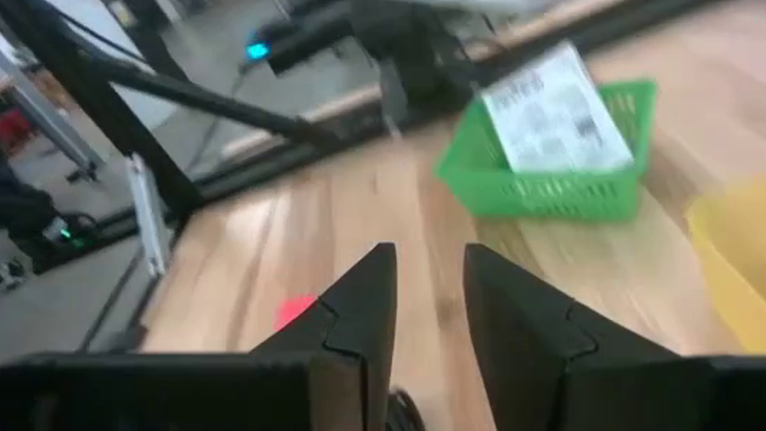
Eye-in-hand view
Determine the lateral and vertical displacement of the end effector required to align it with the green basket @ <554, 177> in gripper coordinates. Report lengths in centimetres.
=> Right: 10.5 centimetres, down: 5.3 centimetres.
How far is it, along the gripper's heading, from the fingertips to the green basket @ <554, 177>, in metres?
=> 0.203 metres.
